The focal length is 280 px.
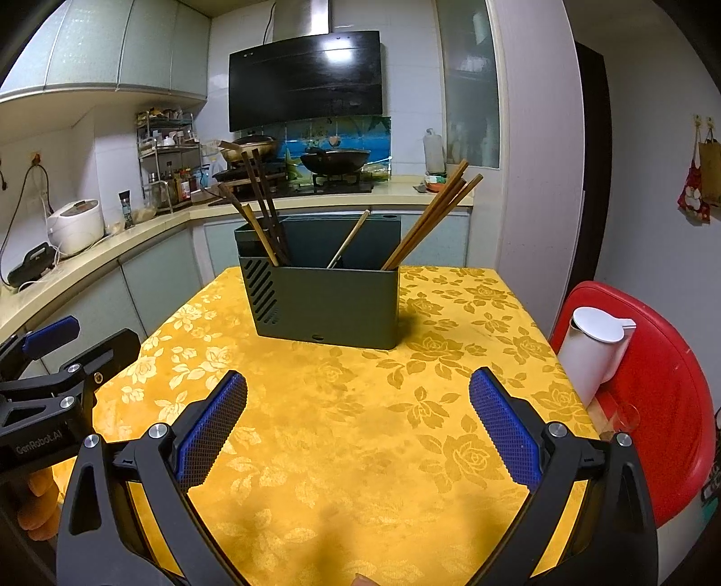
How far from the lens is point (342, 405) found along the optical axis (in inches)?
11.07

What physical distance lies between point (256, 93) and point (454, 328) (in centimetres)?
150.9

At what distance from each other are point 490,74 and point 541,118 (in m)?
0.216

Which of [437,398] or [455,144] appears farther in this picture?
[455,144]

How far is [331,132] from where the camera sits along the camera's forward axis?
52.72 inches

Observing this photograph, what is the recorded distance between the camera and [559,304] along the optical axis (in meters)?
0.816

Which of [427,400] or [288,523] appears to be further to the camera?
[427,400]

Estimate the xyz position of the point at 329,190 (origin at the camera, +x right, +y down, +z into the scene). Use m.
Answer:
(-0.120, -0.436, 1.089)

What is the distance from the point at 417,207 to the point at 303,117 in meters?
0.802

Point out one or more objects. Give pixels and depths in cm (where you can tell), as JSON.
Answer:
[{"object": "yellow floral tablecloth", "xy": [360, 428], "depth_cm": 25.4}, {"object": "dark green utensil holder", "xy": [328, 307], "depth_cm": 34.9}, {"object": "white kettle", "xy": [594, 347]}, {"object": "red stool", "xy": [666, 397]}]

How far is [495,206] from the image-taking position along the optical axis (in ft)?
2.432

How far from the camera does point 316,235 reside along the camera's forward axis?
0.351 m

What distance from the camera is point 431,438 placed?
0.237 m

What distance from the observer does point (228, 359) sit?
0.350m

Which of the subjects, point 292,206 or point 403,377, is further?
point 292,206

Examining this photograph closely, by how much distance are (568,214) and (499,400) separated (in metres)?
0.903

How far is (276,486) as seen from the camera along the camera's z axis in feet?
0.633

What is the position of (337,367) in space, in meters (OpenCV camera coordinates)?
(-0.026, 0.089, 0.338)
